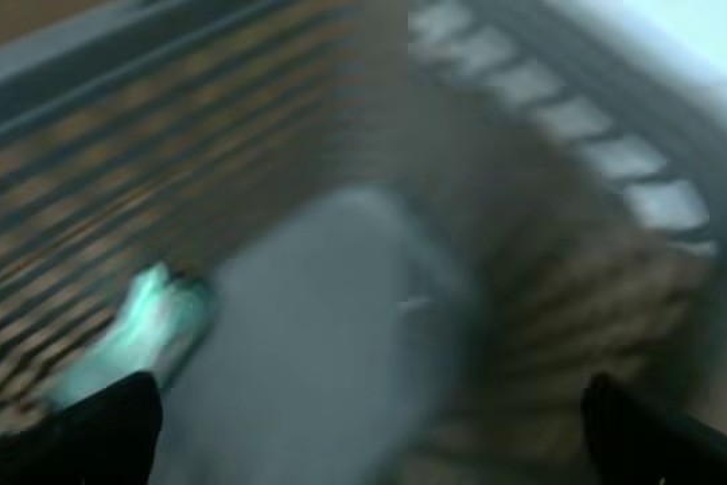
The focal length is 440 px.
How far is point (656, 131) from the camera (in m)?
0.219
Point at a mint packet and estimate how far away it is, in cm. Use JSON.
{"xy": [136, 330], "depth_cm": 35.1}
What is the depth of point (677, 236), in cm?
22.0
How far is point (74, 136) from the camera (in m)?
0.241
